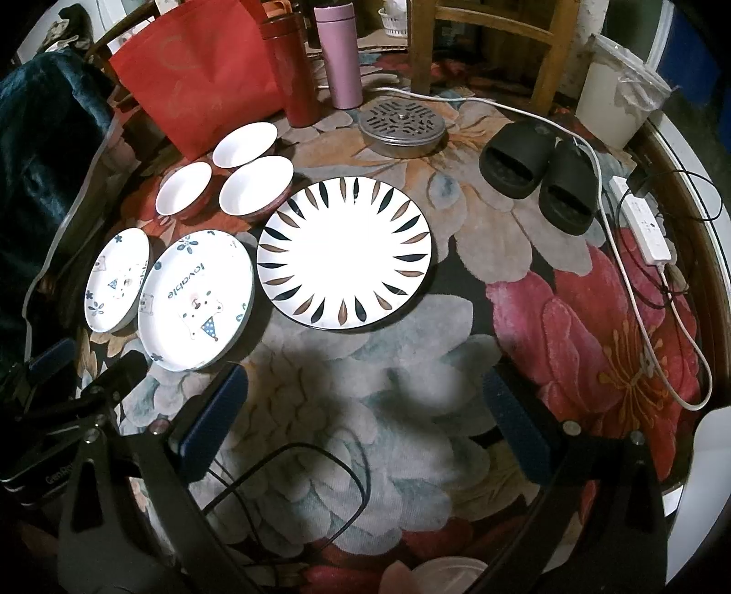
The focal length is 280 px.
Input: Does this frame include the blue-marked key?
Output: Nope
